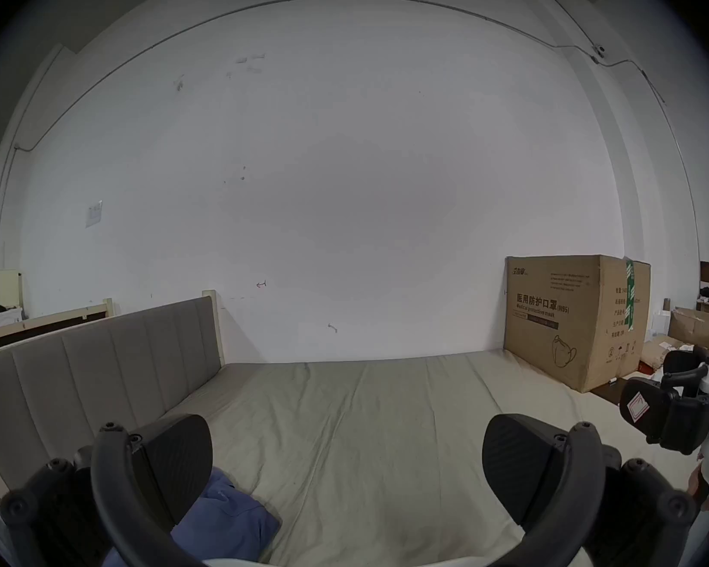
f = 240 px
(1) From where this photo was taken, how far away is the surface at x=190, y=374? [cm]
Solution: approximately 77.6 cm
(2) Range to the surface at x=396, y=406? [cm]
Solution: approximately 69.6 cm
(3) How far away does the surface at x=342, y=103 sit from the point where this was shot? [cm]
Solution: approximately 107.7 cm
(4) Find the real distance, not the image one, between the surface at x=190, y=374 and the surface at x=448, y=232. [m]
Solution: approximately 1.307 m
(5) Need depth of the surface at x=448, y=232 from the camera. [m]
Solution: approximately 1.129 m
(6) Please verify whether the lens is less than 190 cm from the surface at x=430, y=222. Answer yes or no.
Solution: yes
